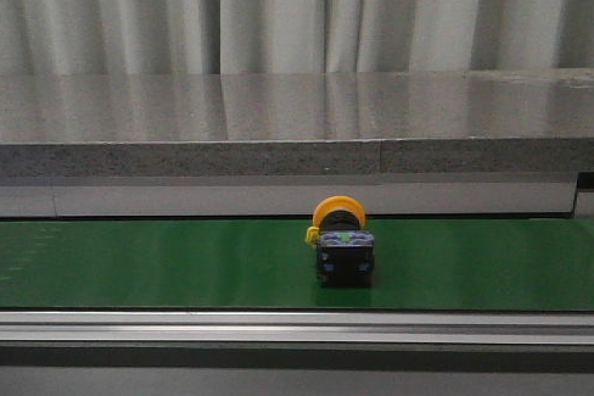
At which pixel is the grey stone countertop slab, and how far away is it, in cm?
(22, 126), 131.5 cm
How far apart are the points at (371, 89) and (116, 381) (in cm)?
98.4
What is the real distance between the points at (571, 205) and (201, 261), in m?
0.466
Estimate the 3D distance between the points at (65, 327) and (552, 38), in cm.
116.8
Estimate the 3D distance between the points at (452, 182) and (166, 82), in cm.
82.6
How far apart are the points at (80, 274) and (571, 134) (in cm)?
51.9
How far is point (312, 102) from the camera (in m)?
1.237
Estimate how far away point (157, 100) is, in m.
1.274
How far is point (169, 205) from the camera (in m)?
0.696
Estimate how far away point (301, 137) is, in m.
0.647
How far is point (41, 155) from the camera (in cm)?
66.3
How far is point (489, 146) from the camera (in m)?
0.639
